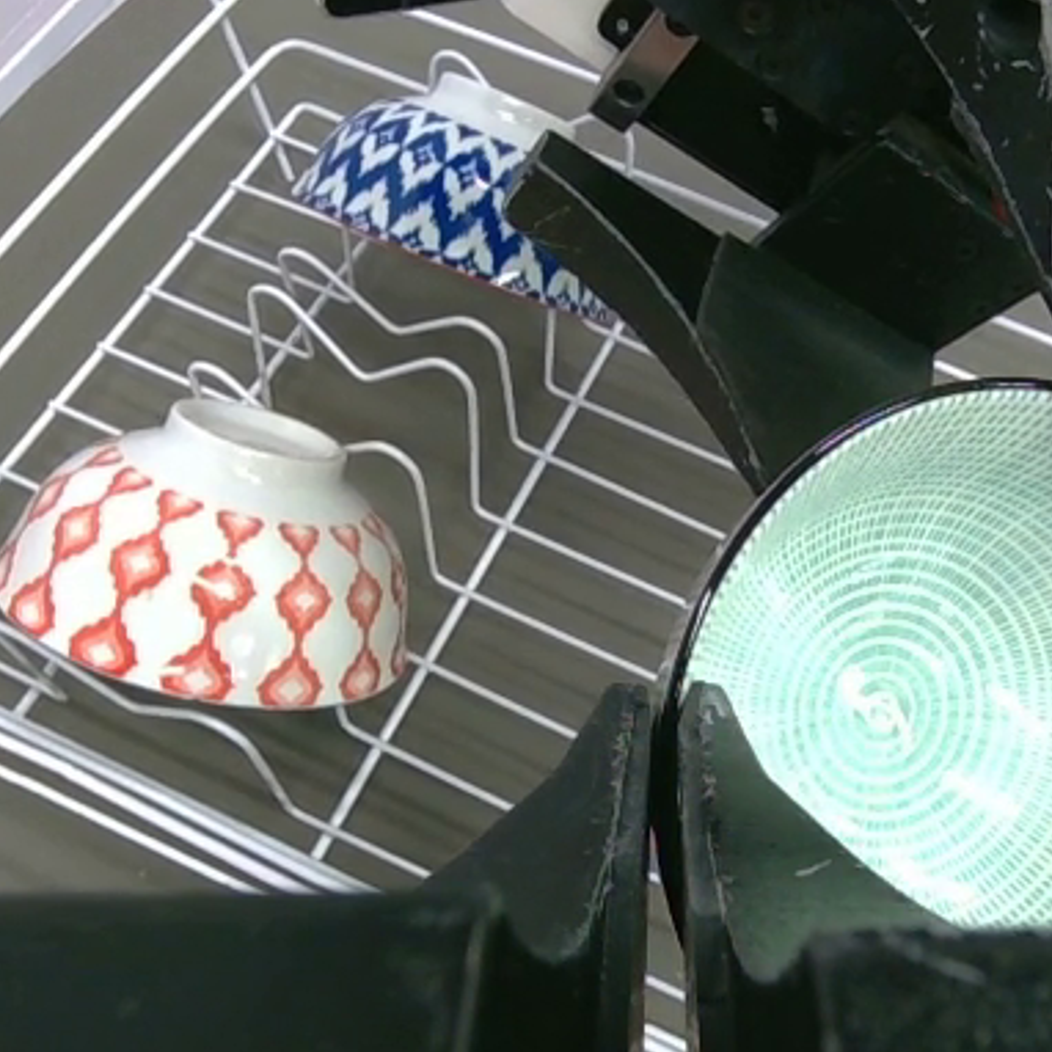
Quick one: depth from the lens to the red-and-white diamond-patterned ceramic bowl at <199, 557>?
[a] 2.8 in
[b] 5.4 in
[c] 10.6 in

[c]

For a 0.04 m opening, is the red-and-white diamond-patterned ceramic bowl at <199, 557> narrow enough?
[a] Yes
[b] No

[b]

